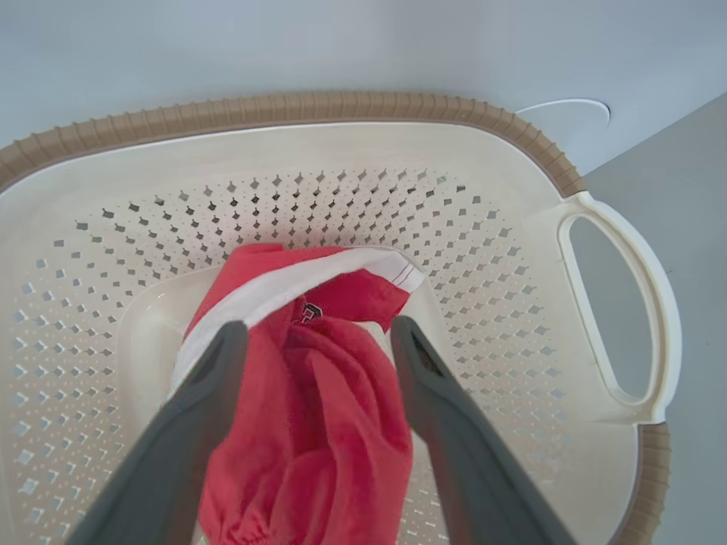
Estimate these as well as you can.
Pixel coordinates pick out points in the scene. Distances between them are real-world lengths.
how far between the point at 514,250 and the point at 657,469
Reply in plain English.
Measured in 3D, the distance from the point at 514,250 to the point at 657,469 is 114 mm.
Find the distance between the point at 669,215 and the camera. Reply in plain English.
The point at 669,215 has a depth from the camera of 401 mm.
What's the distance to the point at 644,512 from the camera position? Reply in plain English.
The distance from the camera to the point at 644,512 is 155 mm.
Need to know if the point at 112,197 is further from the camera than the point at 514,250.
no
